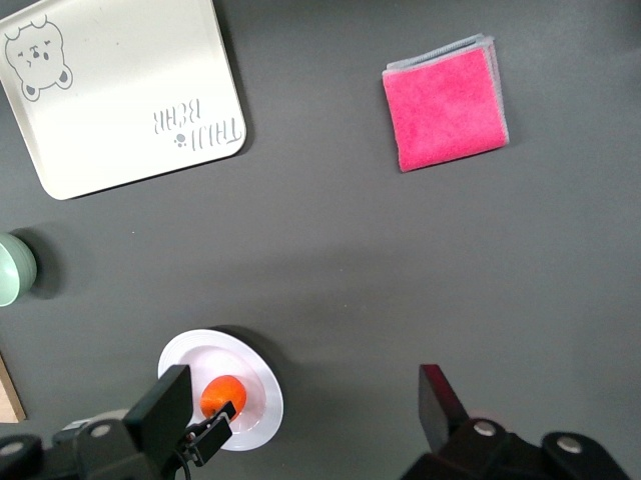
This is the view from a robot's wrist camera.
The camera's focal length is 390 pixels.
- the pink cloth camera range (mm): 428
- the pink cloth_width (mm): 118
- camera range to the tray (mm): 550
